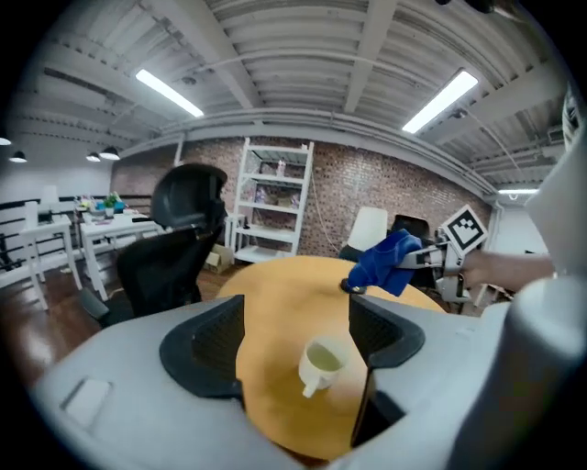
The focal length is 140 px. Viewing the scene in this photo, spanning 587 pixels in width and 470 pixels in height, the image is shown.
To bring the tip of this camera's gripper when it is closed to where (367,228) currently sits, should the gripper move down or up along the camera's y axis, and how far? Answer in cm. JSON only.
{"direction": "up", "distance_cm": 6.3}

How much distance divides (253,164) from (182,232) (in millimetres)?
2389

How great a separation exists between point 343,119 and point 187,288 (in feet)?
8.469

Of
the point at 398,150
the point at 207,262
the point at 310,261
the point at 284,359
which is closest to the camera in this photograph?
the point at 284,359

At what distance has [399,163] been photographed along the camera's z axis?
2.106 meters

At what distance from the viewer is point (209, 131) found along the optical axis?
2283 millimetres

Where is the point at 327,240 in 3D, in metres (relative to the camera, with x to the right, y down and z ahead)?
(0.590, 0.176, 2.493)

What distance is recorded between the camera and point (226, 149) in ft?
7.734

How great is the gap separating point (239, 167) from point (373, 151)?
8.178 ft

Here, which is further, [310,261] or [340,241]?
[340,241]

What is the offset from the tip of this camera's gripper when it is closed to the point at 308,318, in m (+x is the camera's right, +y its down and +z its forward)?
(0.033, 0.227, 0.282)

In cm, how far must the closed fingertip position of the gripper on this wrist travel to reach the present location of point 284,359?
28.1

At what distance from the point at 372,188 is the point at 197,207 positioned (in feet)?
8.621

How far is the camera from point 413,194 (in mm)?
2168

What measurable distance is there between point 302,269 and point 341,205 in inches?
75.55

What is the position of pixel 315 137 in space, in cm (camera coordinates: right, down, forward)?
(35.5, -163.9, 214.9)

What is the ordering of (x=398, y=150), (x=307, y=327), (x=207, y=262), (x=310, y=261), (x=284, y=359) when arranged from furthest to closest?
1. (x=398, y=150)
2. (x=207, y=262)
3. (x=310, y=261)
4. (x=307, y=327)
5. (x=284, y=359)

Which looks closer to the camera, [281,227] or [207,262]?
[207,262]

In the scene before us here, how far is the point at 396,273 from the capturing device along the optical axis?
231 mm

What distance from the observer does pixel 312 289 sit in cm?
55.9

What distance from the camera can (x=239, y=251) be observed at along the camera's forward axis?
2261 millimetres

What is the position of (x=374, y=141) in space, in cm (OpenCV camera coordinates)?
(141.7, -159.4, 203.6)

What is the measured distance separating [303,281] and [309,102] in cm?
265.8

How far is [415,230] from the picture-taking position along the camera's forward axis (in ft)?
2.879

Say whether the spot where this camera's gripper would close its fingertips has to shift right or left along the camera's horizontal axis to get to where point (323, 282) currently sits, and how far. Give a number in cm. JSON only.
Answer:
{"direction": "right", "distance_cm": 12.5}

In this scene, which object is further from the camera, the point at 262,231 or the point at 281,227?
the point at 281,227

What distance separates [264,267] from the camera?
2.272ft
